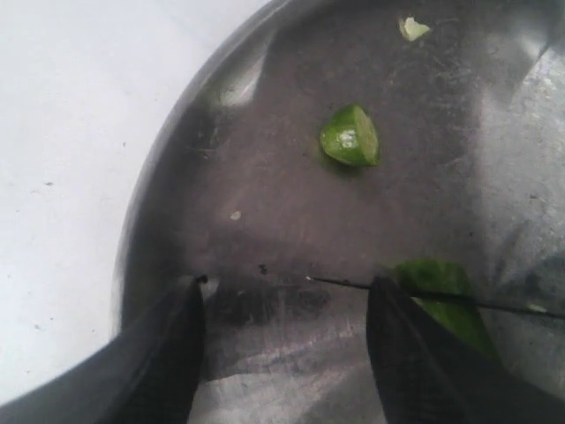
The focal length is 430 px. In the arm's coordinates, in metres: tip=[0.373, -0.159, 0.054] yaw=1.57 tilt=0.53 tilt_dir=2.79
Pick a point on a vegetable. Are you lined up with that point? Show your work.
Vegetable: at (348, 137)
Spot straight below the gripper: (267, 295)
Gap right in the image ≈ 0.026 m
Gap up in the image ≈ 0.054 m
Image right, in the arm's axes = (cos(yaw), sin(yaw)) = (cos(1.57), sin(1.57)) = (0.001, 1.000)
Image up, in the arm's axes = (-sin(yaw), cos(yaw)) = (-1.000, 0.001)
Move = gap right * image right + gap up * image up = 0.026 * (0.001, 1.000) + 0.054 * (-1.000, 0.001) = (-0.054, 0.026) m
Target = tip + move = (0.373, -0.159) + (-0.054, 0.026) = (0.319, -0.133) m
Distance to move = sqrt((-0.054)^2 + 0.026^2) = 0.060 m
Lined up (within 0.02 m)? 0.060 >= 0.02, so no
